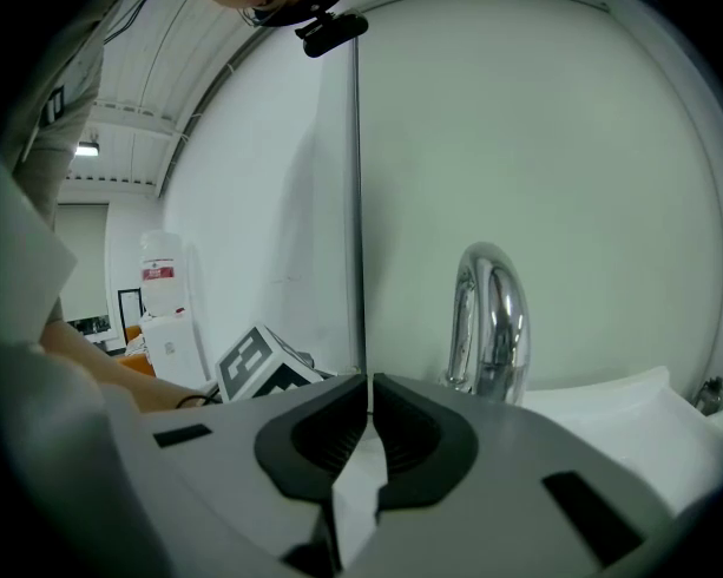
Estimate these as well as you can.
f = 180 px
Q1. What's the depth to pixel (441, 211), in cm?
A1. 36.3 centimeters, roughly.

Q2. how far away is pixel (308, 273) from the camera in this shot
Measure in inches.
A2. 15.3 inches or so.

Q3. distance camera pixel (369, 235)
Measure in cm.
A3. 44.8 centimeters, roughly.

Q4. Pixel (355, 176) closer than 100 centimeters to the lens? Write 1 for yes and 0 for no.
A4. 1

